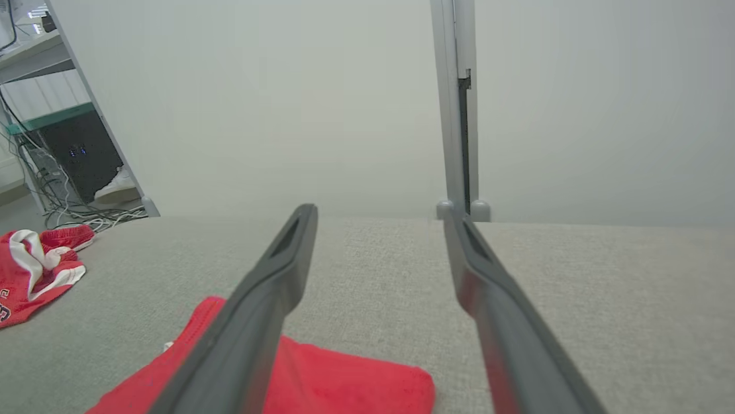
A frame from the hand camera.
Input: Compute the norm of the vector from the garment at (333, 393) to the spot at pixel (631, 290). Round it.
Output: About 24cm
Input: What's the depth to the garment at (333, 393)? Round it.
Output: About 19cm
Input: What depth would a depth sensor at the camera report for the spot at pixel (370, 377)? Round it.
Output: About 19cm
Input: Compute the depth of the spot at pixel (495, 191) in camera coordinates. Round it.
Output: About 63cm
Input: Need depth of the spot at pixel (631, 290) from the camera. Round it.
Output: About 25cm
Input: How much is the distance from the spot at pixel (288, 181) to the spot at pixel (370, 377)? Round it.
Output: About 67cm
Input: The spot at pixel (184, 230) — depth? Round it.
Output: About 51cm
